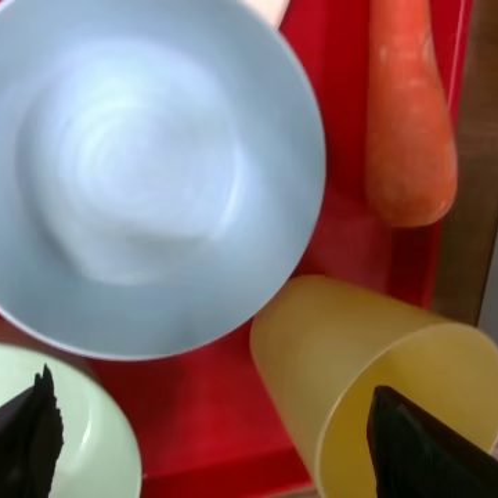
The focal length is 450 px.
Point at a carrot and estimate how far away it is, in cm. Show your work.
Position in the image: (410, 147)
Edge pixels: (368, 113), (448, 113)
Apparent span = 448 - 368 = 80 px
Physical span ~ 3.1 cm
Distance = focal length * physical span / apparent span = 450 * 3.1 / 80 = 17.4 cm
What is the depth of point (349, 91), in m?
0.198
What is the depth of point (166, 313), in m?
0.169
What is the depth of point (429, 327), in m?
0.136
